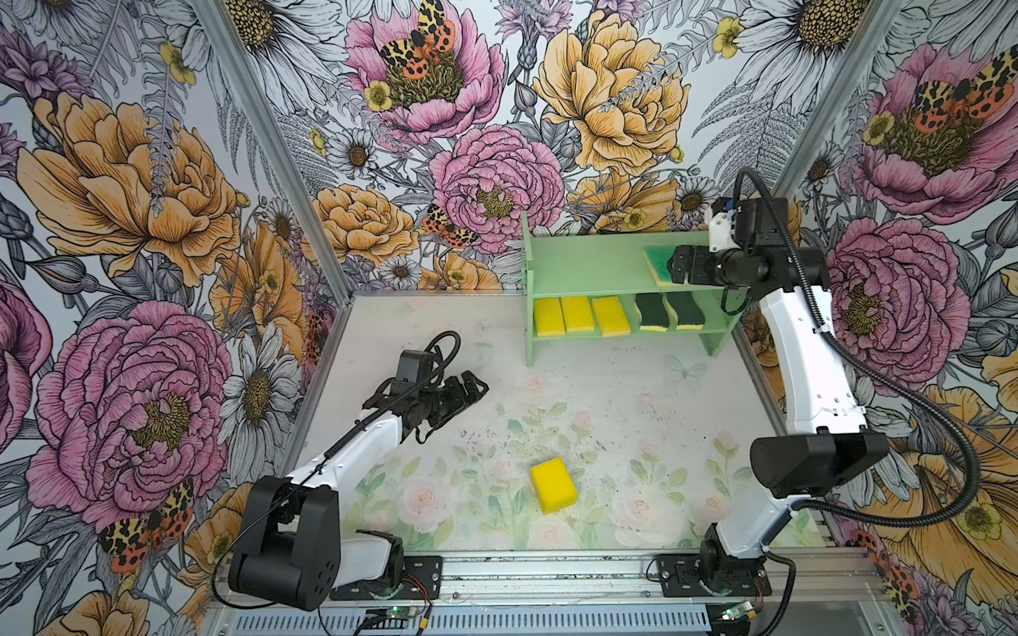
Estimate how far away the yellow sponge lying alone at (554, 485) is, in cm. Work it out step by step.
Real size ≈ 10.2 cm
Endpoints: (545, 462), (562, 508)
Size in the image = √((562 - 545)² + (508 - 462)²) = 49 px
Focal length ≈ 400 px
Distance = focal length × real size / size in the image = 400 × 10.2 / 49 = 83.3 cm
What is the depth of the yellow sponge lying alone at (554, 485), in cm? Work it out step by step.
Real size ≈ 7.9 cm
Endpoints: (536, 492), (572, 478)
Size in the image = √((572 - 536)² + (492 - 478)²) = 39 px
Distance = focal length × real size / size in the image = 400 × 7.9 / 39 = 81.0 cm
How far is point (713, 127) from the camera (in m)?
0.913
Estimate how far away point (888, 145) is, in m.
0.742
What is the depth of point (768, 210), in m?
0.500
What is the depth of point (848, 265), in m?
0.835
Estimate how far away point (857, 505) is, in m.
0.805
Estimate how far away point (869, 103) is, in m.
0.786
